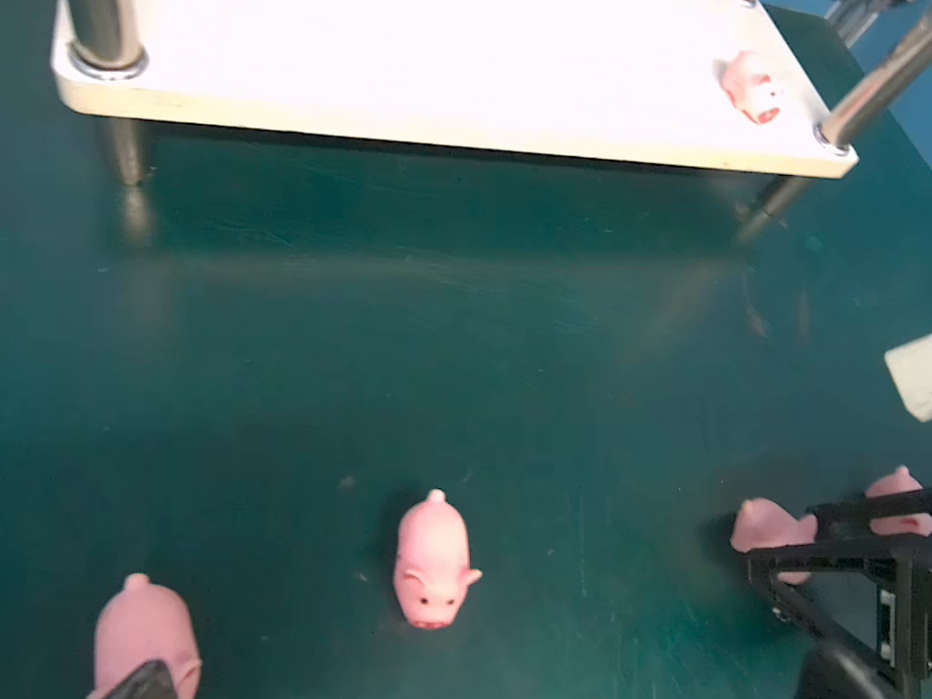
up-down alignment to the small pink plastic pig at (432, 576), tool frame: Down by 11 centimetres
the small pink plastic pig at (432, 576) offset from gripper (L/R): Left by 2 centimetres
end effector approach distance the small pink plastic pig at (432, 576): 12 centimetres
